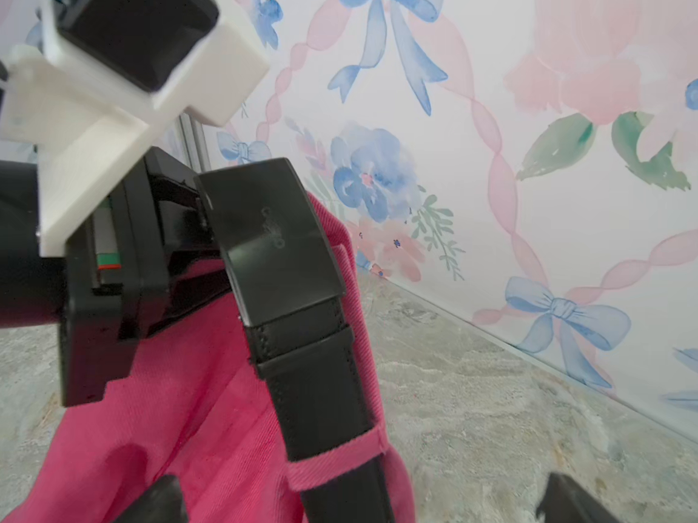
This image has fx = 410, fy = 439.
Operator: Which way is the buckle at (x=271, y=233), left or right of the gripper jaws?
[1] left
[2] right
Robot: 1
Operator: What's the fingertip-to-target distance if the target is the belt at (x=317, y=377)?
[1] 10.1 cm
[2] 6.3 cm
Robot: 2
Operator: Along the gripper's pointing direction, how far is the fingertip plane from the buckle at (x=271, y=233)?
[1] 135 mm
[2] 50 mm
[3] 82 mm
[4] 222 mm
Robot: 3
